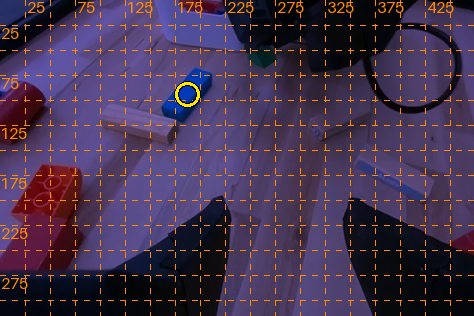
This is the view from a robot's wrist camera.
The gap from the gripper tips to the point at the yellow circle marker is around 25 centimeters.
